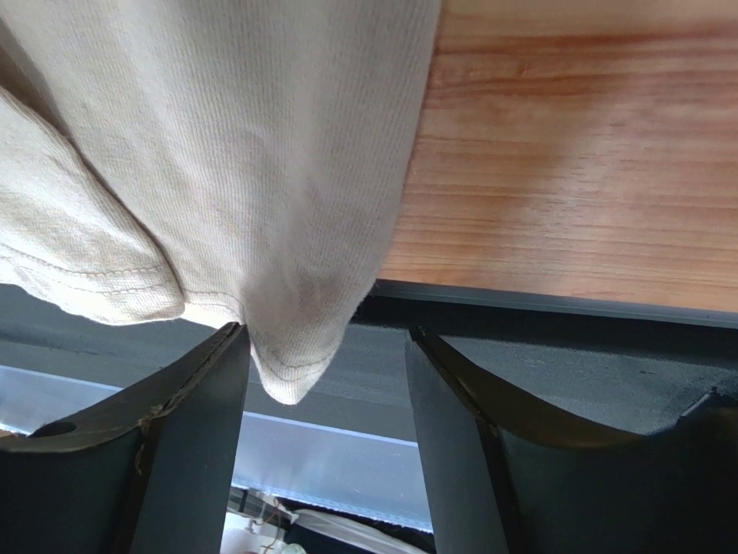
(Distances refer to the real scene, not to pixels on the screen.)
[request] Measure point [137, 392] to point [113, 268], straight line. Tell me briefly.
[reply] It comes to 0.055 meters.
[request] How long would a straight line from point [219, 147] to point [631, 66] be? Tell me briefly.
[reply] Best guess: 0.069 meters.
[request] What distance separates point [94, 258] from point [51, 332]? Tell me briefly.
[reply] Somewhere around 0.130 meters.
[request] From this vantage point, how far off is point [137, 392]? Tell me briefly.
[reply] 0.091 meters.
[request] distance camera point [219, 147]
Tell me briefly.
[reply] Close to 0.095 meters.
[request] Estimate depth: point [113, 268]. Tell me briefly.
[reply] That's 0.133 meters.
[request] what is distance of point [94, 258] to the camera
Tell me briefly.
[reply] The camera is 0.131 meters from point [94, 258].
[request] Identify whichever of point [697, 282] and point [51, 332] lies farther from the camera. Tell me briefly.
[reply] I think point [51, 332].
